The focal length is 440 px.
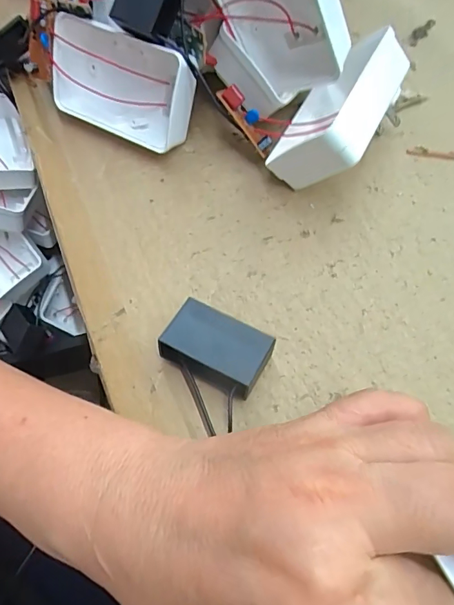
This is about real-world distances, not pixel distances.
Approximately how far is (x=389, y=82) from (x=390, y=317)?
127mm

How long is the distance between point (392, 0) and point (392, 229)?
0.728 feet

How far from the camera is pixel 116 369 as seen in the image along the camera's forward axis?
221 millimetres

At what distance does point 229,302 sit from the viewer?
0.235 meters

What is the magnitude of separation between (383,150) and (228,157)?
0.320 feet

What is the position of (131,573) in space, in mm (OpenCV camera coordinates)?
(-28, 80, 130)

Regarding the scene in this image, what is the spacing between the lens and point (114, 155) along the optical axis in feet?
0.922

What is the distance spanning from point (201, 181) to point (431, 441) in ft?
0.644

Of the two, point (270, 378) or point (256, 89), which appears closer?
point (270, 378)

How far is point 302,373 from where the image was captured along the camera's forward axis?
0.707 feet

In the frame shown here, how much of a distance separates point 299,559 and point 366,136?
7.74 inches

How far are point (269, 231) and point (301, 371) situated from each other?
0.085 m

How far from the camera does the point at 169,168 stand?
10.91 inches

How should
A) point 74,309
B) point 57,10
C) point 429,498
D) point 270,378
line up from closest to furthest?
point 429,498 → point 270,378 → point 57,10 → point 74,309

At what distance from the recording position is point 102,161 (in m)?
0.280

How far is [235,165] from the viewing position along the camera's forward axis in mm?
274

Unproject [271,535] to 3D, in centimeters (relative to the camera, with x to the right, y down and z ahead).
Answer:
(1.2, 6.1, 11.4)

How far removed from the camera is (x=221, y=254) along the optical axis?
0.247m

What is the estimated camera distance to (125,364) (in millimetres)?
222

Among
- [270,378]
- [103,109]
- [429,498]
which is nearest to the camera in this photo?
[429,498]

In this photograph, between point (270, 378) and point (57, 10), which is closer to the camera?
point (270, 378)

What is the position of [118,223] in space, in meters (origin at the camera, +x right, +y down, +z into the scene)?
(-0.064, -0.047, 0.260)
